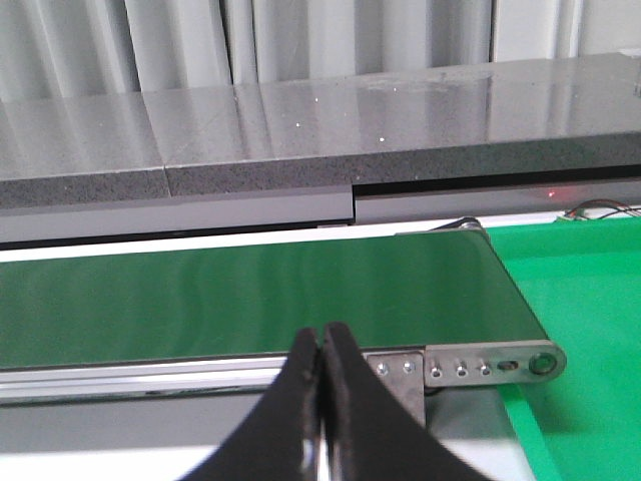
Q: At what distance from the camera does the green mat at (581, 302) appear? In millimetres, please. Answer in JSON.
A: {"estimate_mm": 428}
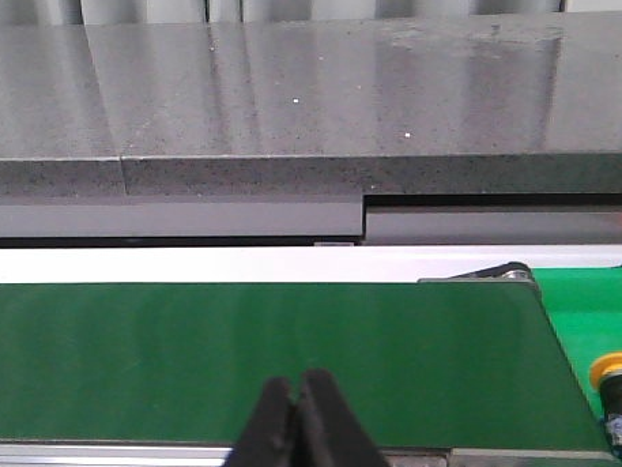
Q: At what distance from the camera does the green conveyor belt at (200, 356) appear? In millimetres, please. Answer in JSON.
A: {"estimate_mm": 389}
